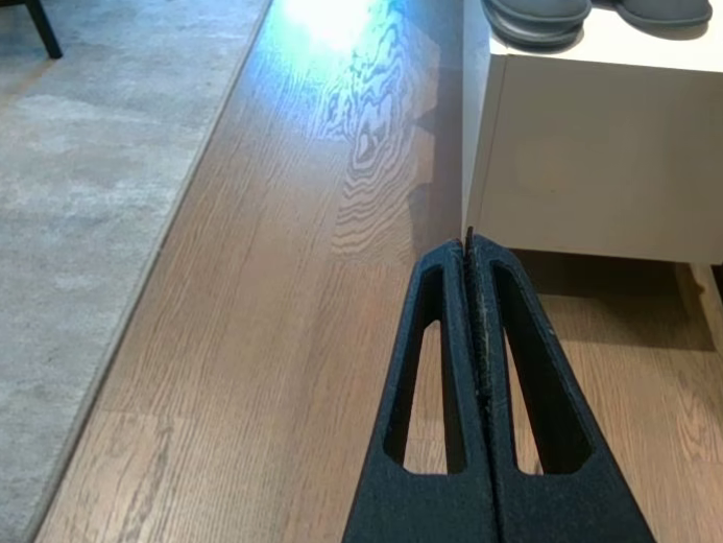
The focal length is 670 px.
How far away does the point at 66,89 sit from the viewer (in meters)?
1.367

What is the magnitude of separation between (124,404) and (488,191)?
1.797 feet

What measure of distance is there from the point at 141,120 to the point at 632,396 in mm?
996

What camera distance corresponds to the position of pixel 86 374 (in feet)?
2.996

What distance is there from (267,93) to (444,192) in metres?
0.444

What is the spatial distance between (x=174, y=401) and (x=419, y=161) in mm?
612

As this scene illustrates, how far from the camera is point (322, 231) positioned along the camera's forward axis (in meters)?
1.102

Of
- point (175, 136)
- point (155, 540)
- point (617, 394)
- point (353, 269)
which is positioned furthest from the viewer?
point (175, 136)

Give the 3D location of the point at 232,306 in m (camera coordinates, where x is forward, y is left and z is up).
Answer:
(0.995, 0.189, -0.052)

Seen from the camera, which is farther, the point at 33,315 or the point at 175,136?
the point at 175,136

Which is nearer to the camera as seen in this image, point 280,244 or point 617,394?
point 617,394

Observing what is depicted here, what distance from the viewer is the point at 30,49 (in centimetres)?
146.7

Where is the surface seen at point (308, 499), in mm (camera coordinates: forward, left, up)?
(794, 63, -271)

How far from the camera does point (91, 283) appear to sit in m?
1.020

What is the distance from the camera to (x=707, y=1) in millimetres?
785

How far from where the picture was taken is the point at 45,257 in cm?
105.7

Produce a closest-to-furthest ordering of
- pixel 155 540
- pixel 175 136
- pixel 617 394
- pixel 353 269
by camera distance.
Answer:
pixel 155 540
pixel 617 394
pixel 353 269
pixel 175 136

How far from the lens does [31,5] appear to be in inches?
54.13

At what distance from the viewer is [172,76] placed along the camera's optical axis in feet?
4.601

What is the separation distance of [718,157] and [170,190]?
84.8cm

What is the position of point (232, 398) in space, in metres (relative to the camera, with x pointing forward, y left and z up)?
(0.890, 0.170, -0.167)

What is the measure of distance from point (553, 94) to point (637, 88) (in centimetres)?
9.6

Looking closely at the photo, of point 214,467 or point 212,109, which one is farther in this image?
point 212,109
